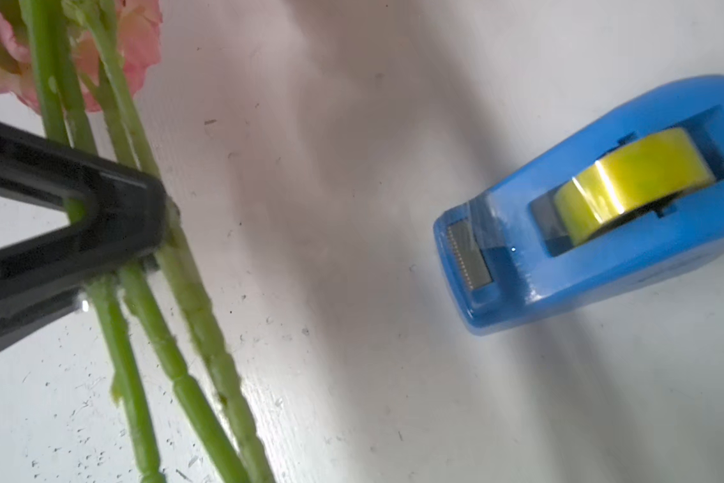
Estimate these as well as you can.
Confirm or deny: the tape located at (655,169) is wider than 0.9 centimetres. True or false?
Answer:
True.
